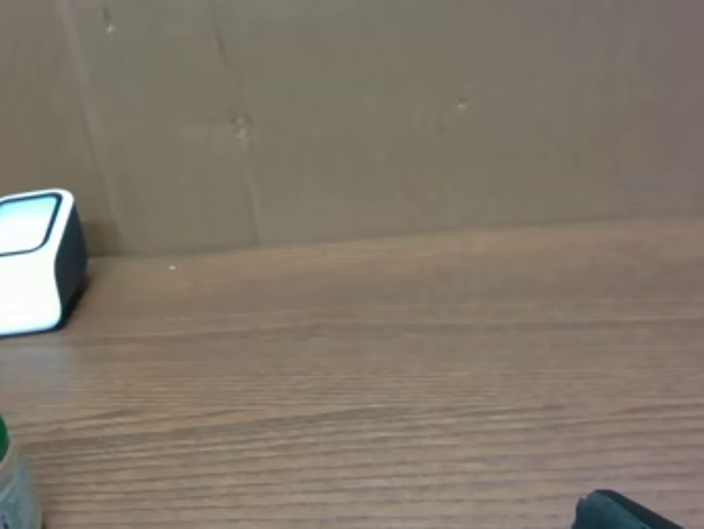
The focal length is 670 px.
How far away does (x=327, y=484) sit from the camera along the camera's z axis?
1.160 ft

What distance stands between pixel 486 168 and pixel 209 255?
26.7 cm

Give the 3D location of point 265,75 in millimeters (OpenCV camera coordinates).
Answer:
(-77, -165, 584)

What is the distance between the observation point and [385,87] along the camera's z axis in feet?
1.908

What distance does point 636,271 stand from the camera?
0.527 meters

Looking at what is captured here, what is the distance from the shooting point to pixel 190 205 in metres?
0.643

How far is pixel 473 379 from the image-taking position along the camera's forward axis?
42.5 centimetres

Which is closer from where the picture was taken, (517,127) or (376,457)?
(376,457)

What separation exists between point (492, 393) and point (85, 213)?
17.76 inches

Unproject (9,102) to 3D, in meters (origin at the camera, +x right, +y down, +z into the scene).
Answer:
(-0.334, -0.159, 0.613)

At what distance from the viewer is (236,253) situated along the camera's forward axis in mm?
642

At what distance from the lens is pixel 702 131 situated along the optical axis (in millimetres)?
578

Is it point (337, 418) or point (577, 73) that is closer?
point (337, 418)

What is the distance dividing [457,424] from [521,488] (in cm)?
5.6

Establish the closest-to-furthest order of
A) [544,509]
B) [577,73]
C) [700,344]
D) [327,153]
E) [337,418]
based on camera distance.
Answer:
[544,509] → [337,418] → [700,344] → [577,73] → [327,153]

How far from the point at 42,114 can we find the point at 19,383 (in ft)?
0.925

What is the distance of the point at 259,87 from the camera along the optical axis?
0.588m

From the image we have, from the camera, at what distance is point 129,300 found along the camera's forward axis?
573mm

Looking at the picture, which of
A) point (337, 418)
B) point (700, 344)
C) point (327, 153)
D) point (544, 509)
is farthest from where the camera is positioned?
point (327, 153)

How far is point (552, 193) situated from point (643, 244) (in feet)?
0.279

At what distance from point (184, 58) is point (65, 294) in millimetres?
233

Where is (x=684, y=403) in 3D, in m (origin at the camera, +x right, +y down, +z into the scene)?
(0.178, 0.076, 0.390)

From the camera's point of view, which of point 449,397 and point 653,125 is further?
point 653,125
